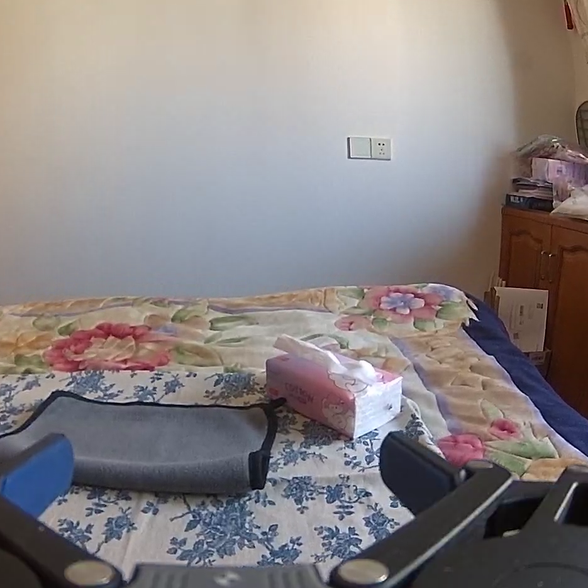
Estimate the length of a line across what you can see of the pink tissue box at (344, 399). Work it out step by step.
True size: about 17.0 cm
Edge pixels: (267, 387), (399, 409)
Apparent size = sqrt((399 - 267)^2 + (409 - 387)^2) = 134 px
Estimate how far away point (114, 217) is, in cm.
180.0
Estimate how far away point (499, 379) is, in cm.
65.0
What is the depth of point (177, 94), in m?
1.632
